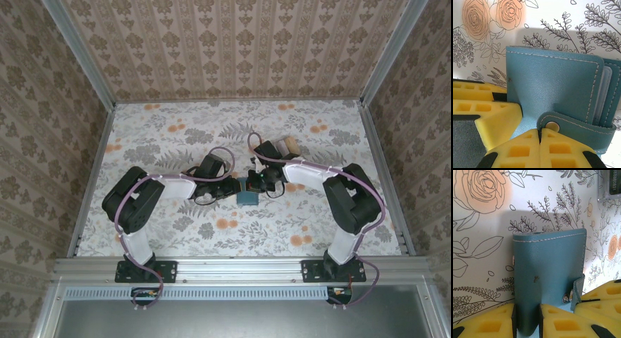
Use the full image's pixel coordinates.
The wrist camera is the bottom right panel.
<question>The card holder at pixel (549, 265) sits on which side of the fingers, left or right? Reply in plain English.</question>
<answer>The side of the gripper that the card holder at pixel (549, 265) is on is the right.</answer>
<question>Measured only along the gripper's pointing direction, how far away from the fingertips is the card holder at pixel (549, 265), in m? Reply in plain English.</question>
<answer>The remaining forward travel before the fingers are even with the card holder at pixel (549, 265) is 0.008m.</answer>
